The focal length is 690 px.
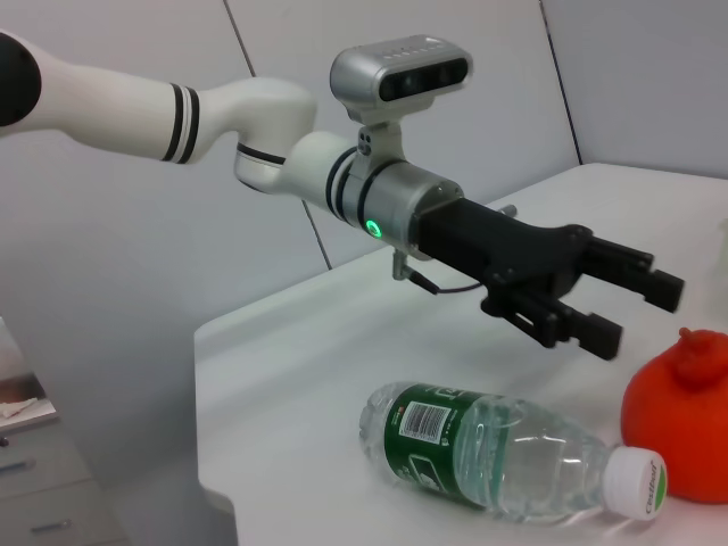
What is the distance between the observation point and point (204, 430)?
2.018 ft

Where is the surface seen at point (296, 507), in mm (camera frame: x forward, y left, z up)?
(461, 50, -155)

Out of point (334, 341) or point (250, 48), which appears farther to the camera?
point (250, 48)

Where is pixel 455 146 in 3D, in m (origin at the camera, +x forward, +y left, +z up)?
(0.954, -0.116, 0.178)

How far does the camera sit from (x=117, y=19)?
79.6 centimetres

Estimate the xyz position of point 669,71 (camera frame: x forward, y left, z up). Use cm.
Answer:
(76.9, -32.9, 22.5)

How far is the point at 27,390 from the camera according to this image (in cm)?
146.7

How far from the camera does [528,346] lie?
1.826 feet

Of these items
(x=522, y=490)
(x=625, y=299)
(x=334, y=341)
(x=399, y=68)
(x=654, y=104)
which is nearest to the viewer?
(x=522, y=490)

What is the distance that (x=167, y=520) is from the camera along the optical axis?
0.96 m

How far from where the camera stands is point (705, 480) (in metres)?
0.34

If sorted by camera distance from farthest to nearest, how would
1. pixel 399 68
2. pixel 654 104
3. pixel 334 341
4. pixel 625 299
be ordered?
pixel 654 104, pixel 334 341, pixel 625 299, pixel 399 68

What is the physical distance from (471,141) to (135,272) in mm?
479

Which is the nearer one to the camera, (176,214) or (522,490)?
(522,490)

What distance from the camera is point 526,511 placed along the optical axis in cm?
35.9

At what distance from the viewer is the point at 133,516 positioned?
3.103ft

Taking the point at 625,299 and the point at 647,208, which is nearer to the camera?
the point at 625,299

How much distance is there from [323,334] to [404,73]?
1.203 feet

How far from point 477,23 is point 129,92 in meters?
0.57

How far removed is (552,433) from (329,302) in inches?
19.17

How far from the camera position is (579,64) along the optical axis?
91.8 cm

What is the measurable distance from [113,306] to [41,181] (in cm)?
17.0

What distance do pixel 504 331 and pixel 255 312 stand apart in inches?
15.12
